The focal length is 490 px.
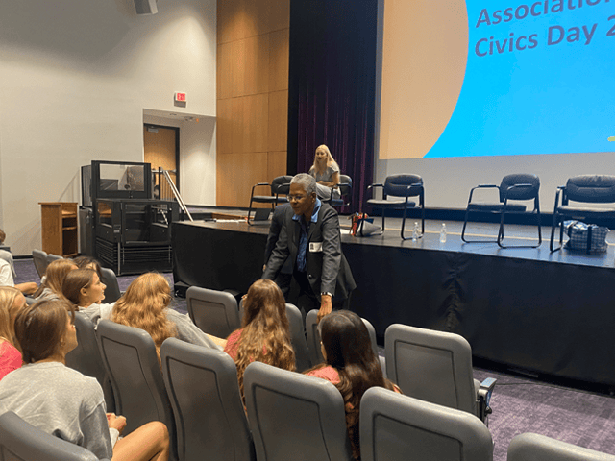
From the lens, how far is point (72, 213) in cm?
931

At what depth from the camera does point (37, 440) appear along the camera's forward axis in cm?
113

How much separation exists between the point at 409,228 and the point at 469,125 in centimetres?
174

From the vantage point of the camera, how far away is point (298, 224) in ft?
10.2

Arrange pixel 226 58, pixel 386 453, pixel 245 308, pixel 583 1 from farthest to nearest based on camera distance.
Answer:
pixel 226 58
pixel 583 1
pixel 245 308
pixel 386 453

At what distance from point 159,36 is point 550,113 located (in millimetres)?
7904

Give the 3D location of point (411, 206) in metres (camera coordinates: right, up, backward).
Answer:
(1.12, 0.25, -5.34)

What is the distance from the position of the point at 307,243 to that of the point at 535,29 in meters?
5.17

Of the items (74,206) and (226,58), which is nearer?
(74,206)

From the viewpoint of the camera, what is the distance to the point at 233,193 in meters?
11.5

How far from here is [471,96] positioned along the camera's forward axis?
7.12 m

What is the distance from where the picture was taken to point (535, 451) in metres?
1.07

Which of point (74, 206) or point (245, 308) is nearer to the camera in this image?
point (245, 308)

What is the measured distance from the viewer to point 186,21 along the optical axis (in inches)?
428

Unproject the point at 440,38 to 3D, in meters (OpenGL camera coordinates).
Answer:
(2.03, 2.93, -7.57)

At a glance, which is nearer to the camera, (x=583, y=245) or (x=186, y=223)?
(x=583, y=245)

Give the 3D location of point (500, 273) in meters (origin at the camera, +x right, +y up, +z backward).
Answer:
(1.45, -0.32, -3.75)

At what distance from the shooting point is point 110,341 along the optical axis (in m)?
2.08

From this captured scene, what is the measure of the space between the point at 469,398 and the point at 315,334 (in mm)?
784

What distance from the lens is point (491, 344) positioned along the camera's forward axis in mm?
3813

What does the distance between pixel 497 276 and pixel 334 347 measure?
2.52m

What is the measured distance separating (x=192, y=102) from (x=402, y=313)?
27.7 ft

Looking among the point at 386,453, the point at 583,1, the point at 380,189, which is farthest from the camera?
the point at 380,189
